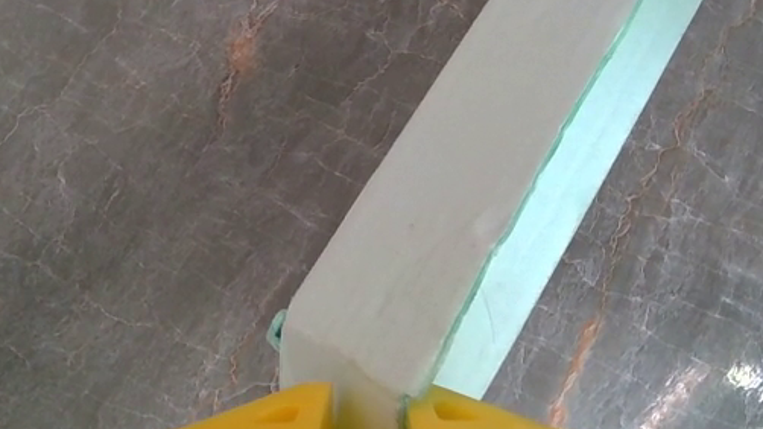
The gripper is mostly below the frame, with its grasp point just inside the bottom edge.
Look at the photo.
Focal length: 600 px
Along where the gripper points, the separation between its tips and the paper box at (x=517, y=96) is 3.0 cm.
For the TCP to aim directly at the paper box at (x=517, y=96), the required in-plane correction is 2.6 cm right and 4.2 cm up.
